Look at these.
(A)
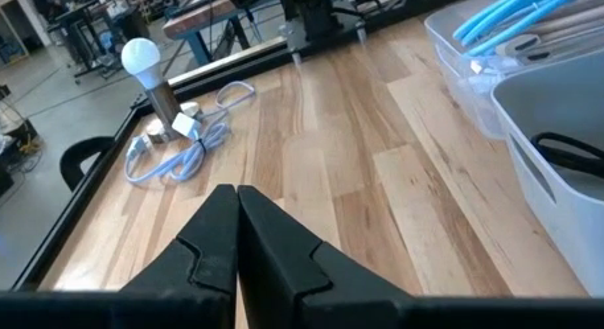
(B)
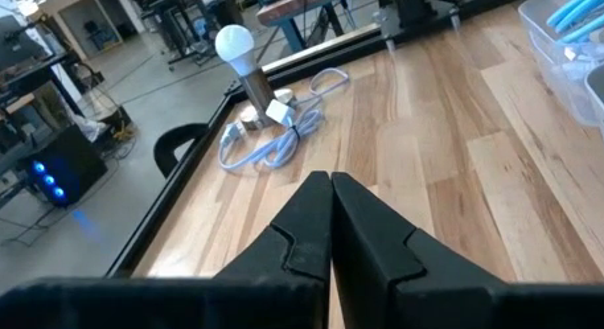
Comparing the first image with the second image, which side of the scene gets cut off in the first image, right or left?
Left.
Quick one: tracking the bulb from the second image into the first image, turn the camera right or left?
Left.
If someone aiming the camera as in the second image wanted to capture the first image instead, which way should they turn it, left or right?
Right.
